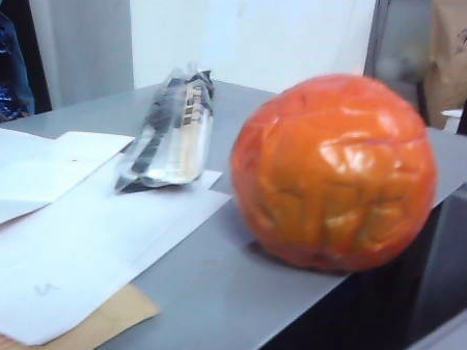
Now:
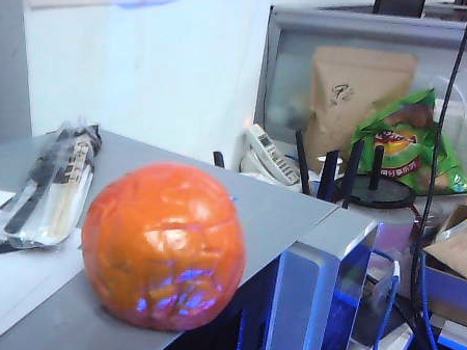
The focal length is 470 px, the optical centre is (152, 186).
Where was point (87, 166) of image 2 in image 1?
[206, 110]
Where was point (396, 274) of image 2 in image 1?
out of view
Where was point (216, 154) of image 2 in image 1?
hidden
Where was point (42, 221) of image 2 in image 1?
[168, 161]
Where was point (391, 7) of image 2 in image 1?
out of view
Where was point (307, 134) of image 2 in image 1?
[426, 87]
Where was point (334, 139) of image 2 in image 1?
[459, 91]
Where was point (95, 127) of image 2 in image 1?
[207, 72]
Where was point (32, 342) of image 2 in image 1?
[180, 277]
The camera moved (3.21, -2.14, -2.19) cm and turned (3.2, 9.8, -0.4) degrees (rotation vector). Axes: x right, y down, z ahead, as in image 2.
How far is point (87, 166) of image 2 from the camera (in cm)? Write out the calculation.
Match in image 1: (206, 110)
Lens distortion: small
With the camera's turn undone = (206, 110) rotated by (-3.2, -9.8, 0.4) degrees = (126, 137)
Shift in x = 126 − 87 = 39 px
Pixels from centre = 126 − 152 = -26 px
Depth = (focal length × move right − pixels from centre × move ahead) ÷ shift = (470 × 3.21 − (-26) × (-2.19)) ÷ 39 = (1508.7 − 56.94) ÷ 39 = 1451.76 ÷ 39 = 37.2 cm
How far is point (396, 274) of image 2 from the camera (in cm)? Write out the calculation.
Match in image 1: out of view, so can't triangulate
Estimated depth ≈ 57.4 cm
